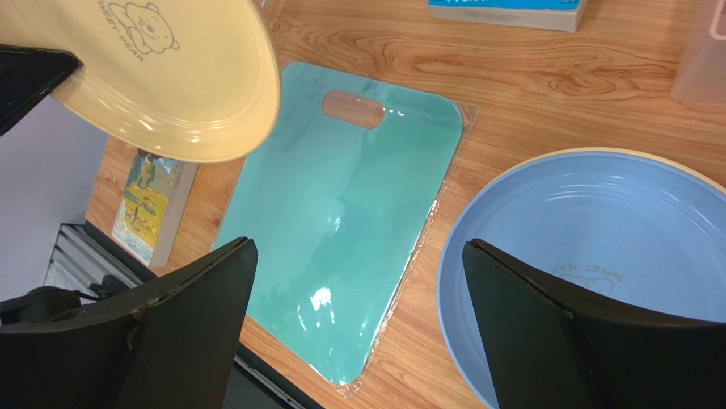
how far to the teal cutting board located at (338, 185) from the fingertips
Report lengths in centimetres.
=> That's about 24.6 cm.
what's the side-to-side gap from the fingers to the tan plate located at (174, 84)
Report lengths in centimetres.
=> It comes to 12.8 cm left.
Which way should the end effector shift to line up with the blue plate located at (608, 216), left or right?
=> Right.
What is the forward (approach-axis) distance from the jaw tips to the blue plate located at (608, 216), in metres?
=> About 0.075 m along the axis.
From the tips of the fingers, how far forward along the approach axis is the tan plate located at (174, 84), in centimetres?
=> Looks like 14.4 cm.
